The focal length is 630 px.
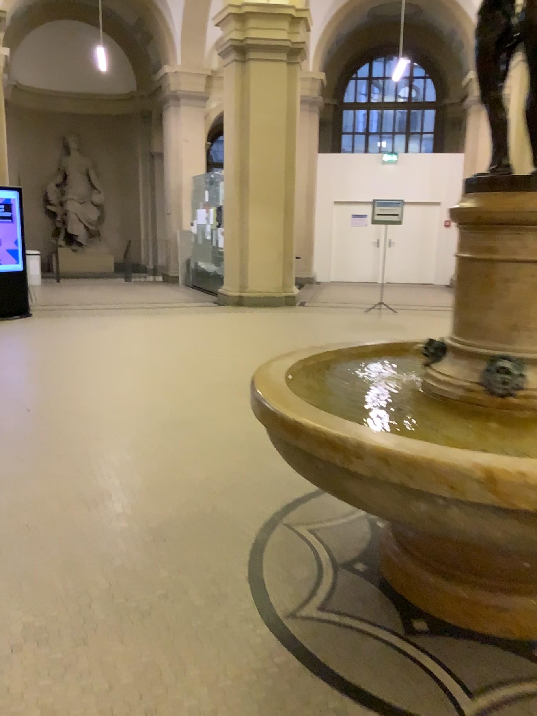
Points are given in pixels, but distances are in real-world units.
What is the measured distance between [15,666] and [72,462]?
1.74 meters

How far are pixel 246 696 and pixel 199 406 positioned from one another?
2.92 metres

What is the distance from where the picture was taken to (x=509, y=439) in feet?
6.72

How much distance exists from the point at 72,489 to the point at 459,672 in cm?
211

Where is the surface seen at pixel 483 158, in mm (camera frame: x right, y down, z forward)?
(754, -701, 2203)

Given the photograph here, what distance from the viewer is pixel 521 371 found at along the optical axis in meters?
2.13

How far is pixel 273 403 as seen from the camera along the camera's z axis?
6.84ft

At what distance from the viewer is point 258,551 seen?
7.85 feet

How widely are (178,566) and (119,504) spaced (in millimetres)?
679

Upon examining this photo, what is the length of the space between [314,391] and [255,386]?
33 cm

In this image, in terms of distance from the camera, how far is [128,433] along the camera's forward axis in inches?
163

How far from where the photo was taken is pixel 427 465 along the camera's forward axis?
1617 millimetres

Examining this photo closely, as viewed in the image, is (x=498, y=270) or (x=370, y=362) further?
(x=370, y=362)

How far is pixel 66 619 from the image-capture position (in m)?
2.22

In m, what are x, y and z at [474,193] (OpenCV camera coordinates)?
(0.72, -0.58, 2.20)

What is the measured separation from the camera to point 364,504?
6.09ft

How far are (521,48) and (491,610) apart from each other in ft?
6.21

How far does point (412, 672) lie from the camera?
1.98 metres

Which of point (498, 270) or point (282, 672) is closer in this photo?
point (282, 672)

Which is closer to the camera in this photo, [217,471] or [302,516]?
[302,516]

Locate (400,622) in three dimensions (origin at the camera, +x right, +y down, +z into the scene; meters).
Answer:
(0.47, 0.94, 2.25)

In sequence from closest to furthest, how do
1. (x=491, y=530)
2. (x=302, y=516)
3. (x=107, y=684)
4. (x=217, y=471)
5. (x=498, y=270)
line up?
(x=491, y=530)
(x=107, y=684)
(x=498, y=270)
(x=302, y=516)
(x=217, y=471)

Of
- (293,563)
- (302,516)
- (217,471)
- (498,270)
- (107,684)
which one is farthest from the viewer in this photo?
(217,471)
